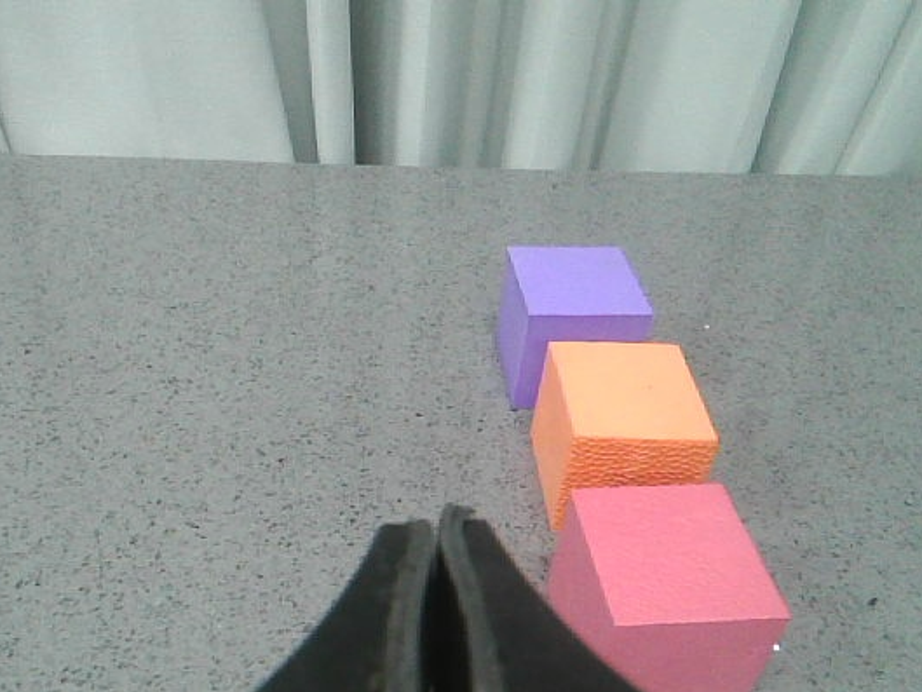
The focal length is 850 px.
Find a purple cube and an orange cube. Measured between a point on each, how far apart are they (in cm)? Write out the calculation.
Purple cube: pixel (579, 295), depth: about 41.6 cm
Orange cube: pixel (623, 419), depth: about 34.7 cm
Gap across the image: about 5.7 cm
Depth gap = 41.6 - 34.7 = 6.9 cm
Straight-line distance = sqrt(gap across the image^2 + depth gap^2) = sqrt(5.7^2 + 6.9^2) = 8.9 cm
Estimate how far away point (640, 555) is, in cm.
29.5
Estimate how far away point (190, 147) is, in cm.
62.0
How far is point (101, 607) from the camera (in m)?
0.333
